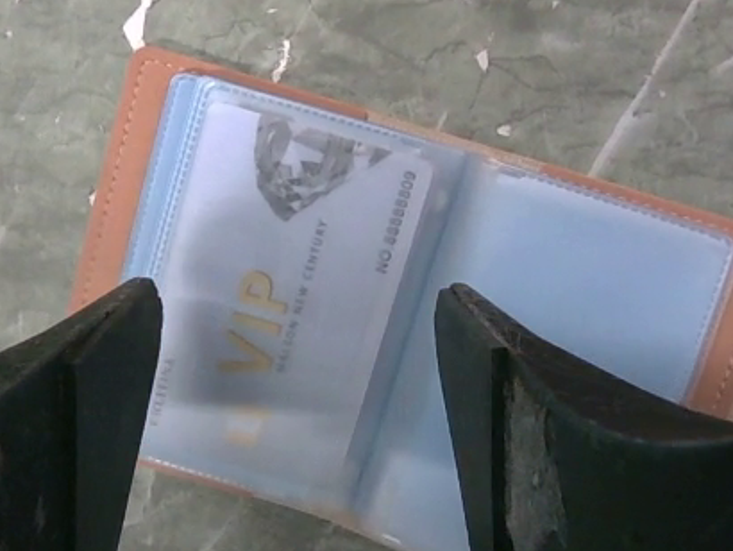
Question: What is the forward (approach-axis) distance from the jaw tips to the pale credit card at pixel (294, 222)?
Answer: Around 0.8 in forward.

